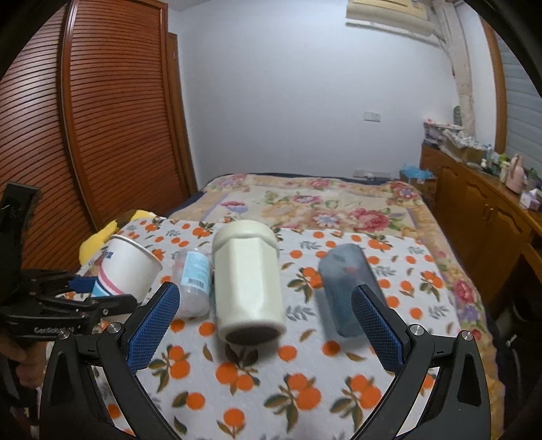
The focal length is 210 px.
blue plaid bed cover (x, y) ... not found
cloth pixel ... x=271, y=379
